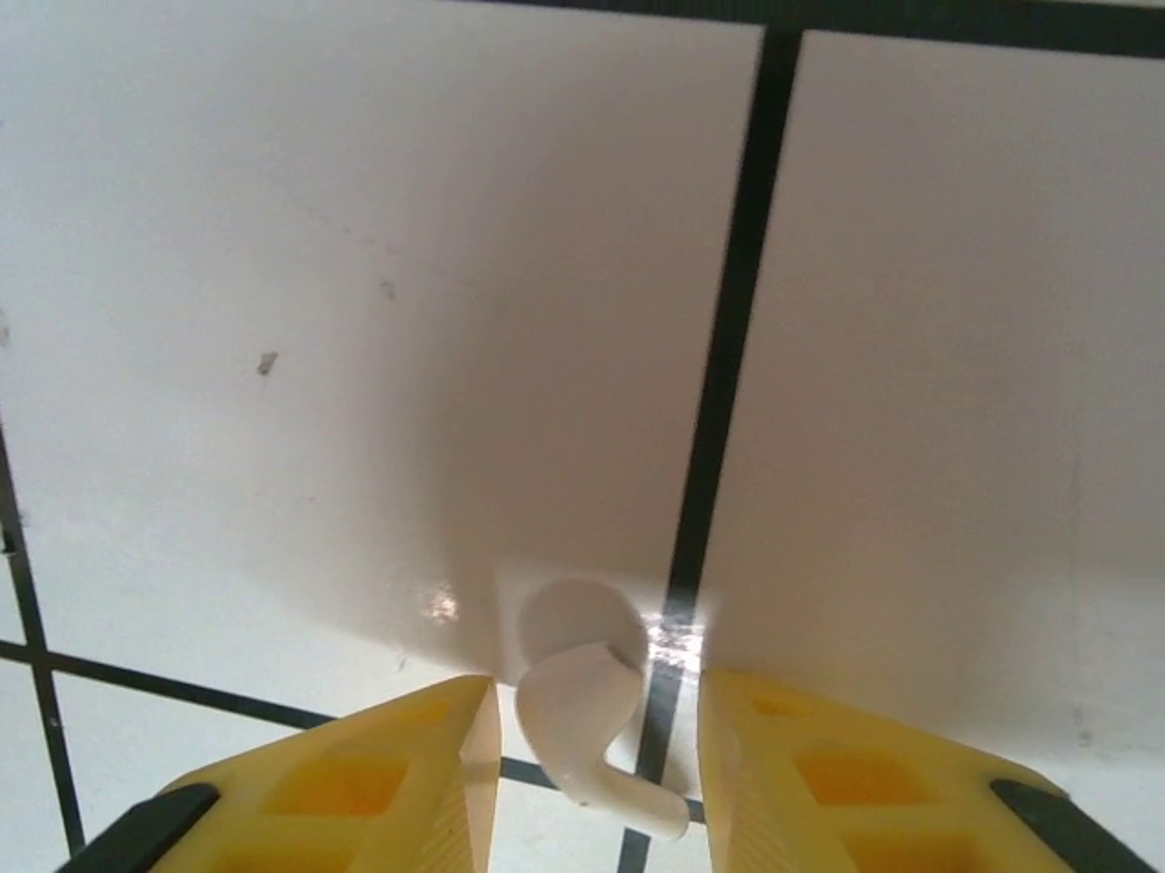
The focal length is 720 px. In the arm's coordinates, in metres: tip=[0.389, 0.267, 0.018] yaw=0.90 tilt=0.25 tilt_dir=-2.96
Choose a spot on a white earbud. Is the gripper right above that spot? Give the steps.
White earbud: pixel (576, 713)
Spot straight below the gripper: (597, 709)
Error right in the picture ~ -0.003 m
Error up in the picture ~ 0.000 m
Picture right, in the arm's axes = (cos(yaw), sin(yaw)) = (cos(0.90), sin(0.90)) = (0.622, 0.783)
Picture up, in the arm's axes = (-sin(yaw), cos(yaw)) = (-0.783, 0.622)
Move = error right * picture right + error up * picture up = -0.003 * (0.622, 0.783) + 0.000 * (-0.783, 0.622) = (-0.002, -0.002) m
Goal = tip + move = (0.389, 0.267) + (-0.002, -0.002) = (0.387, 0.265) m
Distance to move = sqrt((-0.002)**2 + (-0.002)**2) = 0.003 m
Lined up (within 0.02 m)? 0.003 < 0.02, so yes
